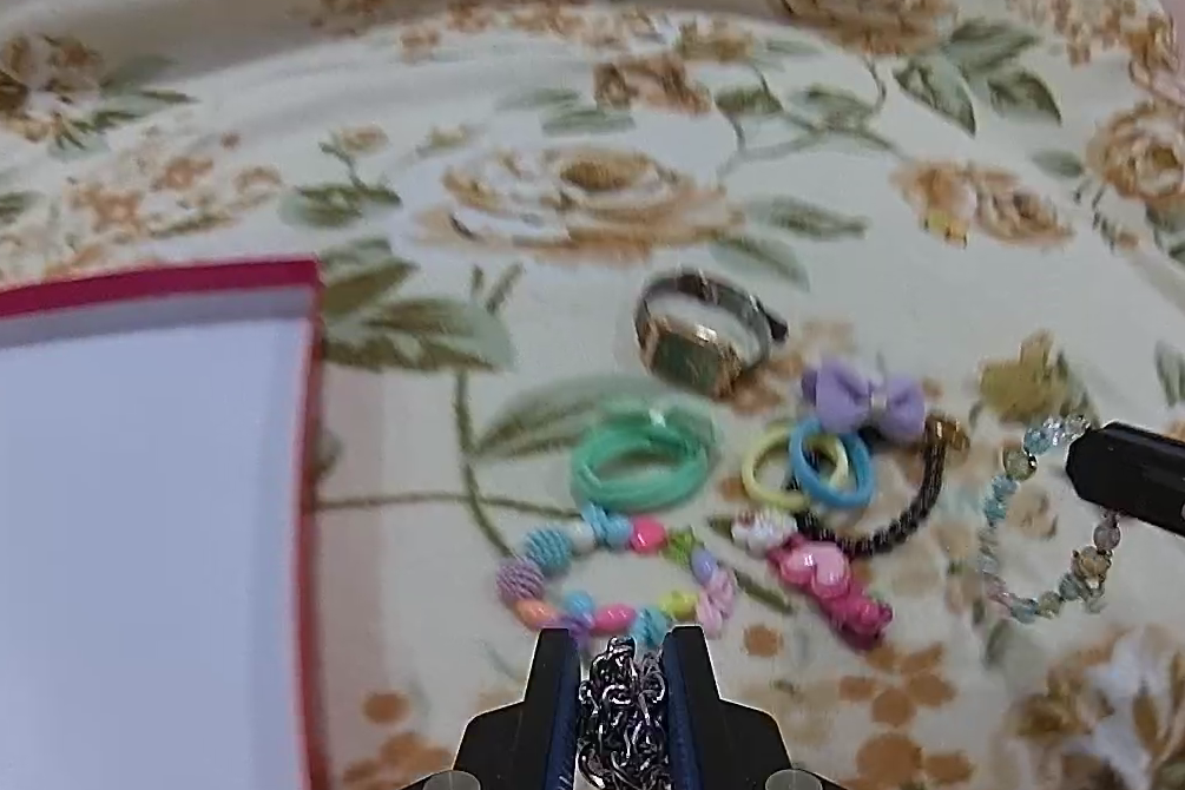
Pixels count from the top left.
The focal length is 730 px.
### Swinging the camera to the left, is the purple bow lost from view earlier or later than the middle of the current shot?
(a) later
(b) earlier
b

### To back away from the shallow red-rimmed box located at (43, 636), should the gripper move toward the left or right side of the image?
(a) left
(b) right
b

